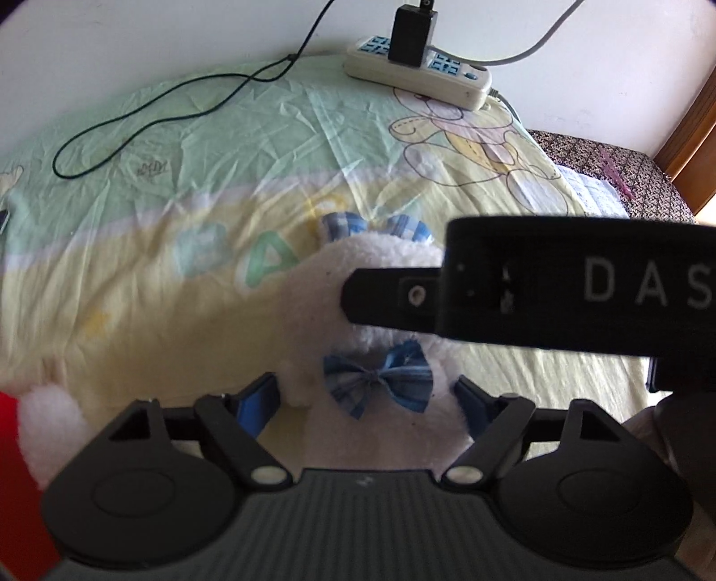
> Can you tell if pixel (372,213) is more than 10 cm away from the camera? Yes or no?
Yes.
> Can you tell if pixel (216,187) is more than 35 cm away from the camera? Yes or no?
No.
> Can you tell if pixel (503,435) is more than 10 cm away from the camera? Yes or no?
No.
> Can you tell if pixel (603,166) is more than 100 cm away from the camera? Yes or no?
No.
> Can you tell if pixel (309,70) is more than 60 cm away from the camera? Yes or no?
No.
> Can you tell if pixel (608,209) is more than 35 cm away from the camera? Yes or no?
Yes.
